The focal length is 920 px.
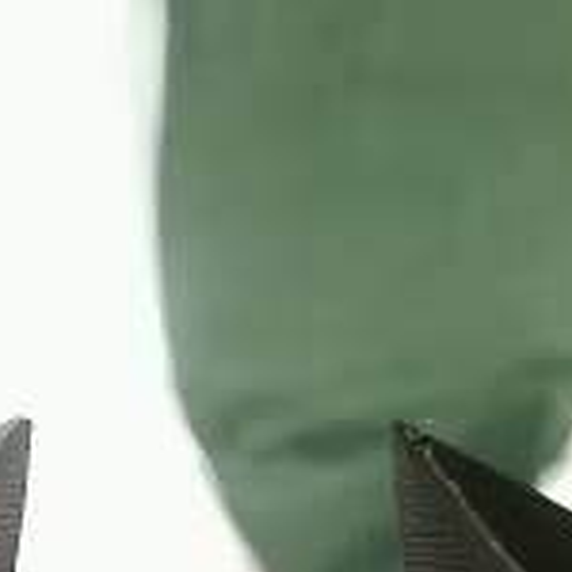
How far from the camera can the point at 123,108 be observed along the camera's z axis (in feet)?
0.716

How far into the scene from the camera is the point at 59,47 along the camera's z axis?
20.6 centimetres

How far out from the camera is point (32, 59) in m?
0.205

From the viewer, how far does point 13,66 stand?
0.204 metres

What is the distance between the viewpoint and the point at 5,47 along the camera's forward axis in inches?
7.89
